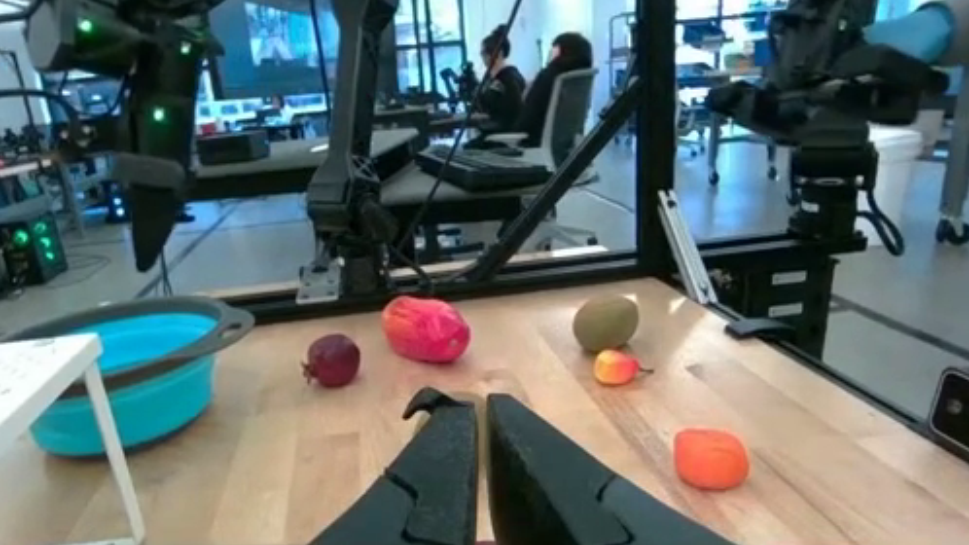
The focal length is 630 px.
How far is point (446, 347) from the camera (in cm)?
58.0
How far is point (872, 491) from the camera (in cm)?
36.6
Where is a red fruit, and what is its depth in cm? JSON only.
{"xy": [331, 364], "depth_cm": 56.1}
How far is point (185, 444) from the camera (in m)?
0.496
